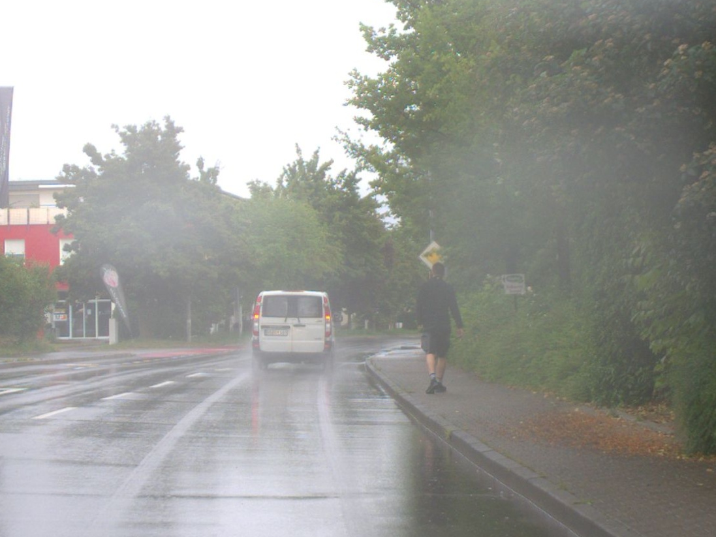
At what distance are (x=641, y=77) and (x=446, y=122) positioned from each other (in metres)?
25.9

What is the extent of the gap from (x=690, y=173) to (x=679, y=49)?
1.15m

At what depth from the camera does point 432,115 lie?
4304 centimetres

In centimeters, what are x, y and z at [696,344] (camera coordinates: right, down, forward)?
(301, 68, 1997)

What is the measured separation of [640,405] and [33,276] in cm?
3988

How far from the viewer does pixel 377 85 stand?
141 ft

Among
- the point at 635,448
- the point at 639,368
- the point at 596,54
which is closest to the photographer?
the point at 596,54

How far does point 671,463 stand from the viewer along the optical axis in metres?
17.5

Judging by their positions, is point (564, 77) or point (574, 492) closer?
point (574, 492)

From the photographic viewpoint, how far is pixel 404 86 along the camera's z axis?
42.6 metres

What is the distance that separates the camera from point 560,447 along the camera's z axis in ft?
64.3

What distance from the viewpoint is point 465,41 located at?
4167 centimetres

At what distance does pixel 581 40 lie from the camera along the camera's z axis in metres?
17.4

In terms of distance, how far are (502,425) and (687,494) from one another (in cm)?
803

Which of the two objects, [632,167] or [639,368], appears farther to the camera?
[639,368]

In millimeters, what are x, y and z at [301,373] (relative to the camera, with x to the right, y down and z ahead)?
(-1252, 2331, 49889)

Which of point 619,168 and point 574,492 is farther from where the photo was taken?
point 619,168

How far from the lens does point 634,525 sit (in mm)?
13097

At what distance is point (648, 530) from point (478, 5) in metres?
25.7

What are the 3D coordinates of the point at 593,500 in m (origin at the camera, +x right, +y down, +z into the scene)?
(1.52, 1.49, 14.45)

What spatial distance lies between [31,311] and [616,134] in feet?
156

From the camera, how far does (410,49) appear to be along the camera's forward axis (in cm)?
4454

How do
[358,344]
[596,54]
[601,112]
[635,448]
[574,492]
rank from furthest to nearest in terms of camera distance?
1. [358,344]
2. [635,448]
3. [596,54]
4. [601,112]
5. [574,492]
